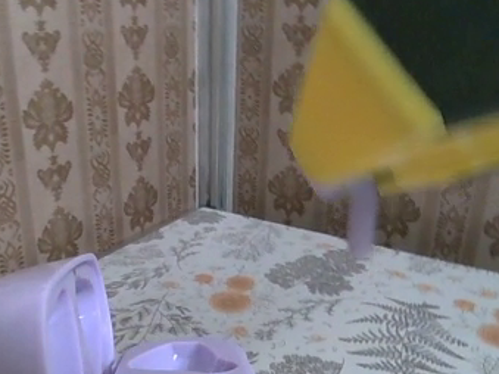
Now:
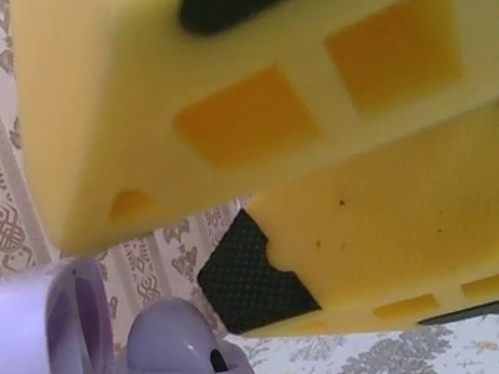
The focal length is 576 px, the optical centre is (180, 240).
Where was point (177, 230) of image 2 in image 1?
[138, 116]
